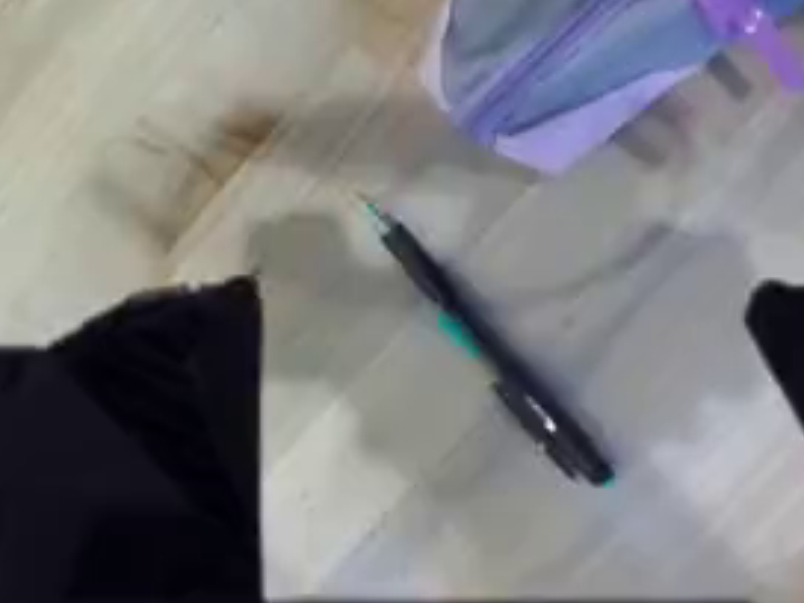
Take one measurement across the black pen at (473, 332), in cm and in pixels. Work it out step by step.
Actual size: about 14.1 cm
Edges: (366, 203), (601, 485)
Size in the image = sqrt((601 - 366)^2 + (485 - 203)^2) = 367 px
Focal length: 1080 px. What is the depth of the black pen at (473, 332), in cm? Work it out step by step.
Distance = focal length * actual size / size in the image = 1080 * 14.1 / 367 = 41.5 cm
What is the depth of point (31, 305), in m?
0.46
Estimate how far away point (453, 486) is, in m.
0.43
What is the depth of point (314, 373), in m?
0.44
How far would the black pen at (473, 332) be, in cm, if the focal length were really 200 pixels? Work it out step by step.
Distance = focal length * actual size / size in the image = 200 * 14.1 / 367 = 7.7 cm
